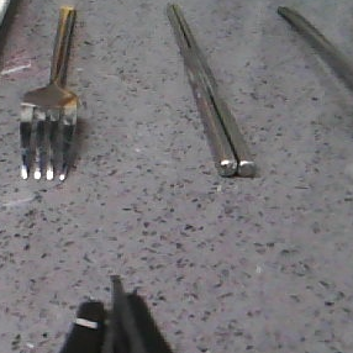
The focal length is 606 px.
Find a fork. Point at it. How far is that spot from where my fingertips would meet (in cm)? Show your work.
Where the fingertips would meet: pixel (119, 346), depth: about 11.7 cm
Fork: pixel (48, 107), depth: about 24.0 cm
Ahead = object depth - fingertip depth = 24.0 - 11.7 = 12.3 cm
Right of the fingertips: about -2.5 cm
Down from the fingertips: about -6.0 cm
Straight-line distance = sqrt(ahead^2 + right^2 + down^2) = sqrt(12.3^2 + (-2.5)^2 + (-6.0)^2) = 13.9 cm
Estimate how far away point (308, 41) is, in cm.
35.4
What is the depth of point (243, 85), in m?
0.31
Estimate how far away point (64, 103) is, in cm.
24.5
